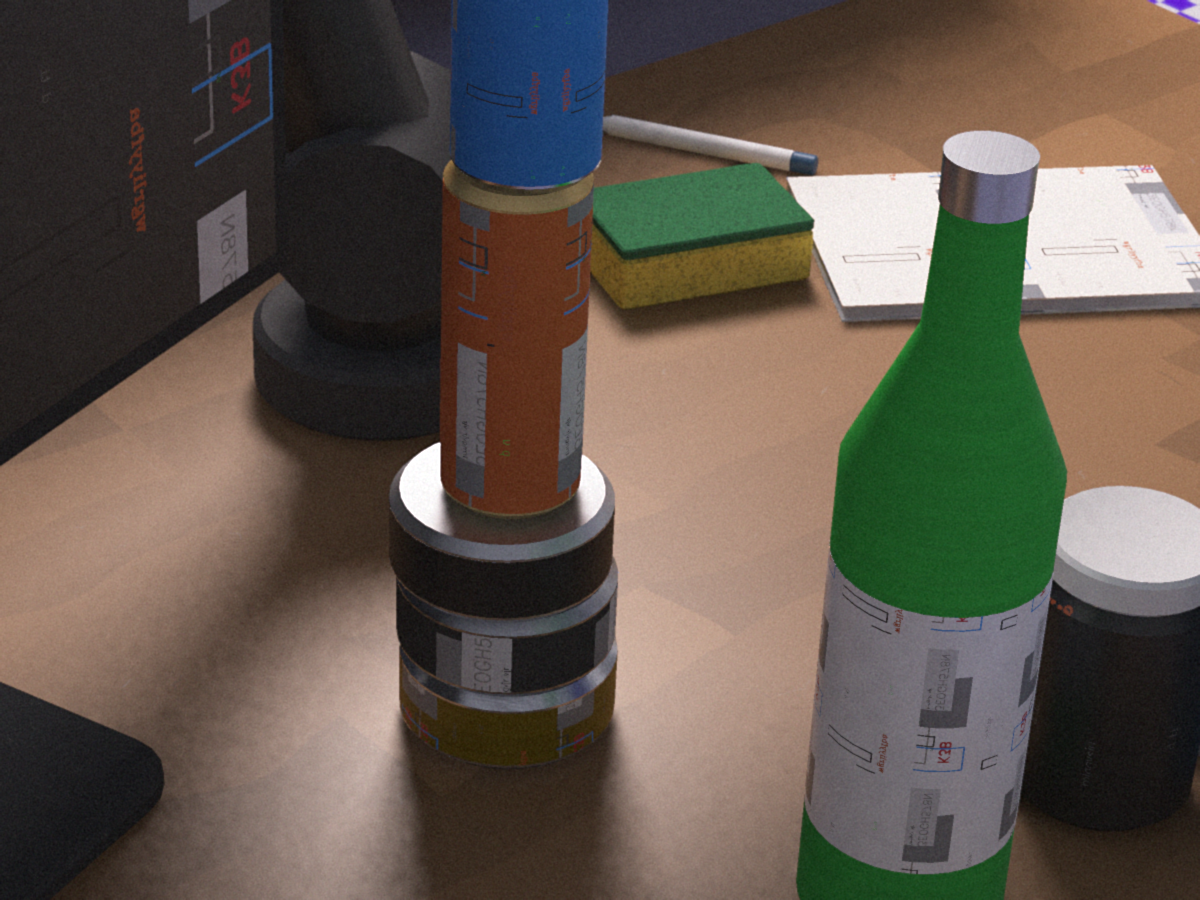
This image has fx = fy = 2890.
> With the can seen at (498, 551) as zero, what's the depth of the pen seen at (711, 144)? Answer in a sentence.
The pen seen at (711, 144) is 49.8cm farther back.
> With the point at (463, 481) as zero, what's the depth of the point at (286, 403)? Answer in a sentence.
The point at (286, 403) is 24.6cm farther back.
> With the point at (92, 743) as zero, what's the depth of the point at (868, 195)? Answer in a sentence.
The point at (868, 195) is 40.8cm farther back.
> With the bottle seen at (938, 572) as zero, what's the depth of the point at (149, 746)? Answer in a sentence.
The point at (149, 746) is 17.4cm farther back.
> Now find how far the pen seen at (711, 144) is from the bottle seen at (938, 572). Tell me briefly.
Roughly 64.6cm in a straight line.
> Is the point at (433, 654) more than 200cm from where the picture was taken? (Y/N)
N
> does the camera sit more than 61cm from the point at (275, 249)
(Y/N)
Y
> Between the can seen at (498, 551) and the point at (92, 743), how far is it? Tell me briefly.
Approximately 17.9cm.
